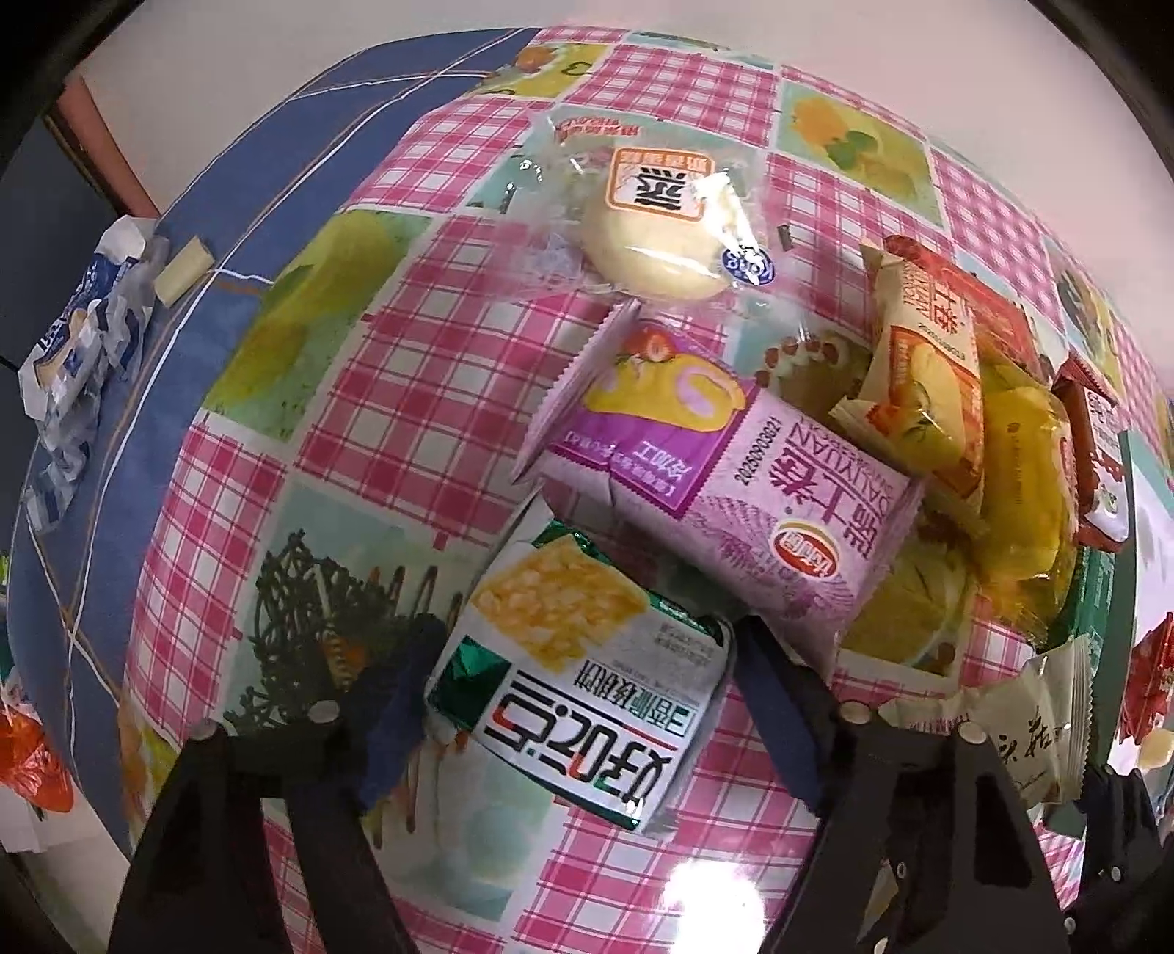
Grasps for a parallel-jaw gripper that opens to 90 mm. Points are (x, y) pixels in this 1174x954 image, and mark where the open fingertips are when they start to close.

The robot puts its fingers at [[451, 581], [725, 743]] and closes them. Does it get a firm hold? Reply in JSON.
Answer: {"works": true}

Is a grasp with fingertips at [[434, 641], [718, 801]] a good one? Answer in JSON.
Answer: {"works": true}

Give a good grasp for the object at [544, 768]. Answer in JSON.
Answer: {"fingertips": [[460, 586], [713, 747]]}

